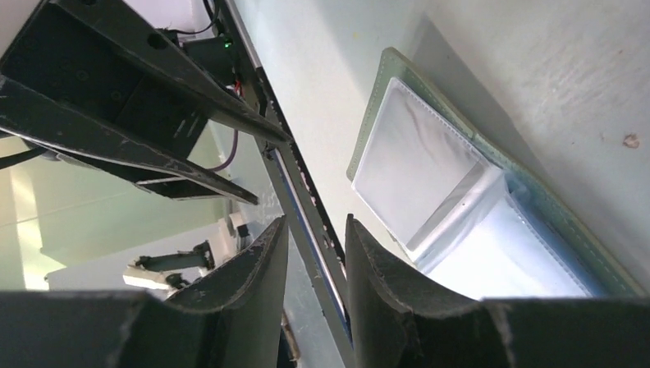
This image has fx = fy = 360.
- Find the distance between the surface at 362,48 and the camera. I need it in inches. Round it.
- 8 inches
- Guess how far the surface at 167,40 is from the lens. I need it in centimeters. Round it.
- 18 centimeters
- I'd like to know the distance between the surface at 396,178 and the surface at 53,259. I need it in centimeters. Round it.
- 190 centimeters
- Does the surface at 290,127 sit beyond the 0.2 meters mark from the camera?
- yes
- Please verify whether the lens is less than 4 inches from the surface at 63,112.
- no
